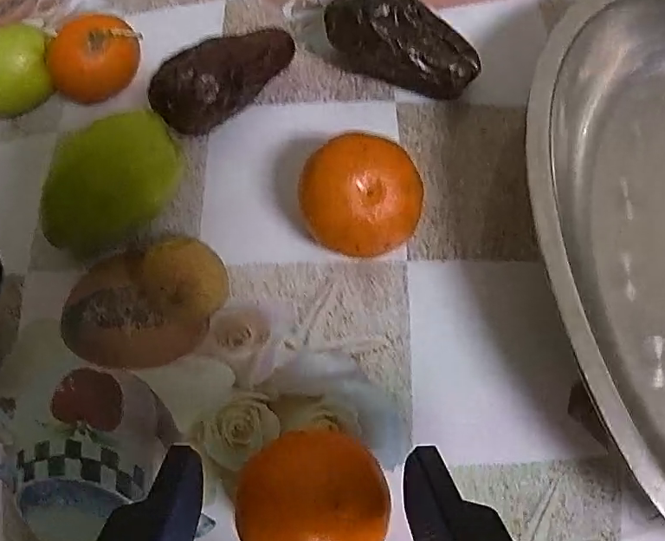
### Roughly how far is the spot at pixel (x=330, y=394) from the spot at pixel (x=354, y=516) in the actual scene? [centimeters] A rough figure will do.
~4 cm

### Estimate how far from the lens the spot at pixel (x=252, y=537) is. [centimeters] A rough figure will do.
~11 cm

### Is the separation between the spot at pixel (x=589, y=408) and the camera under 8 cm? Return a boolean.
false

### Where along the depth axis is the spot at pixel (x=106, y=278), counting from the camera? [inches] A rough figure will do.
~6 in

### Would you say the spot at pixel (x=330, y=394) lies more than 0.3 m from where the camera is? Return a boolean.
false

